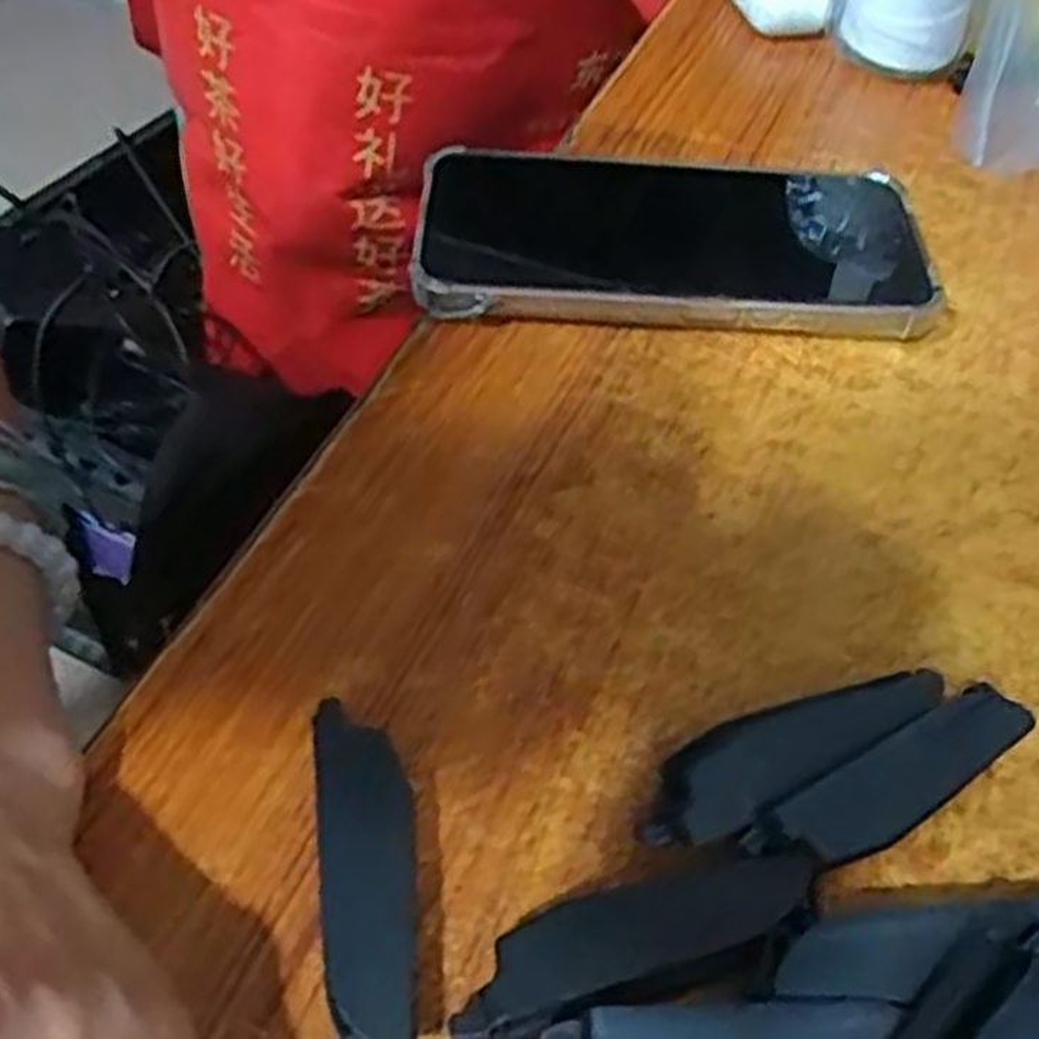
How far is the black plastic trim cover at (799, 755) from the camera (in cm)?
23.8
